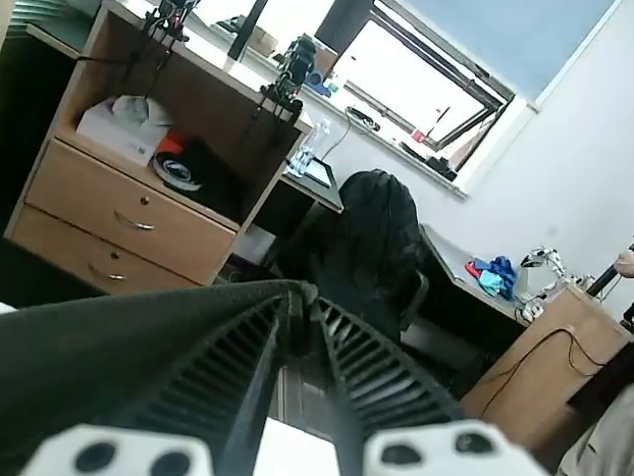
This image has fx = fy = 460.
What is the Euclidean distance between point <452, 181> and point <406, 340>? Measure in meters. 0.83
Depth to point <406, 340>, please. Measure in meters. 2.32
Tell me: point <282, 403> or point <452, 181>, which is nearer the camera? point <282, 403>
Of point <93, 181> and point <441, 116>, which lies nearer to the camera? point <93, 181>
